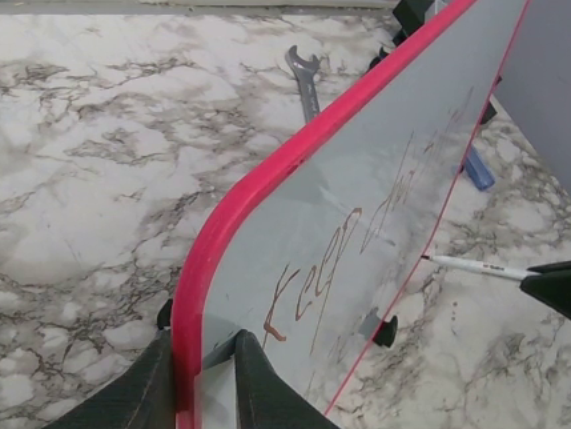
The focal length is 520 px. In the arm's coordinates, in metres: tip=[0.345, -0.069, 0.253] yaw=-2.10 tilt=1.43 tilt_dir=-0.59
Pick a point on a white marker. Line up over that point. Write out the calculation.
White marker: pixel (499, 272)
Spot straight below the gripper: (207, 344)
Error right in the image ≈ 0.272 m
Error up in the image ≈ 0.147 m
Image right, in the arm's axes = (cos(yaw), sin(yaw)) = (cos(-2.10), sin(-2.10)) = (-0.505, -0.863)
Image up, in the arm's axes = (-sin(yaw), cos(yaw)) = (0.863, -0.505)
Move = error right * image right + error up * image up = 0.272 * (-0.505, -0.863) + 0.147 * (0.863, -0.505) = (-0.010, -0.309) m
Target = tip + move = (0.345, -0.069) + (-0.010, -0.309) = (0.335, -0.378) m
Distance to move = sqrt((-0.010)^2 + (-0.309)^2) = 0.309 m
Lined up before moving (within 0.02 m)? 0.309 >= 0.02, so no
